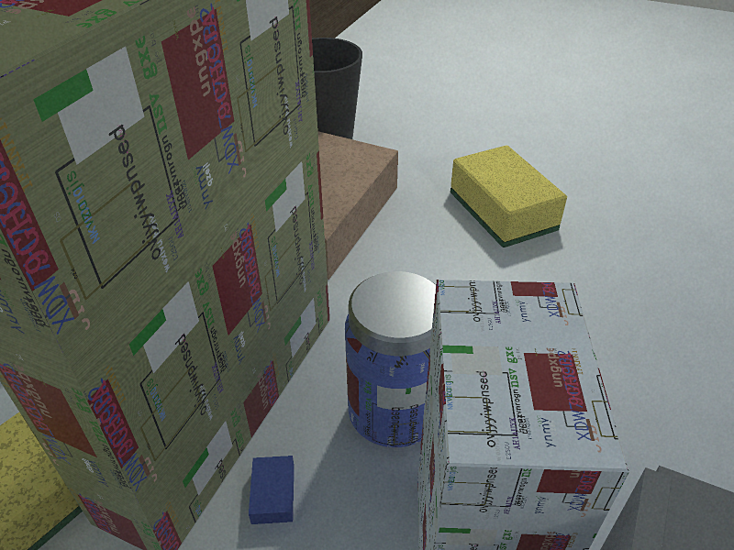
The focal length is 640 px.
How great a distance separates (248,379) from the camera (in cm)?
39.4

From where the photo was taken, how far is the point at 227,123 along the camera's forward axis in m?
0.297

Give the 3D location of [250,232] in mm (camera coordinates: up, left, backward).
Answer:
(23, 63, -345)

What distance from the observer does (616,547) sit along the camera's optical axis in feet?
0.819

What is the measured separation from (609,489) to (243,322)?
21.8 cm

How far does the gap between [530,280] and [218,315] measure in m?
0.294

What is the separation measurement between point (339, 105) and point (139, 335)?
1.355 feet

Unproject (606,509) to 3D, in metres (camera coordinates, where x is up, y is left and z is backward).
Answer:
(-0.086, -0.088, -0.233)

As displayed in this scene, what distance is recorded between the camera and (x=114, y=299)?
257 millimetres

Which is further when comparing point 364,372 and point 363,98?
point 363,98

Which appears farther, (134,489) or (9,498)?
(9,498)

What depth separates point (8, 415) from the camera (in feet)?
1.438

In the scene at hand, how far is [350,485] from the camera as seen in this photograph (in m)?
0.399

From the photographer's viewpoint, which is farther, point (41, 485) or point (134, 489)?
point (41, 485)

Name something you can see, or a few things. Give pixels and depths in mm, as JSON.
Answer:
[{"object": "jar", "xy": [389, 357], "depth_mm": 357}, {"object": "sponge", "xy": [507, 195], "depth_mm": 559}, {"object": "box", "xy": [514, 422], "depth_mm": 229}, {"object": "block", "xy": [272, 489], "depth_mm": 383}]

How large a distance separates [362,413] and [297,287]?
0.094 m

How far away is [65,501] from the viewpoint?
370 millimetres

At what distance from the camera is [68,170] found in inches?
8.53
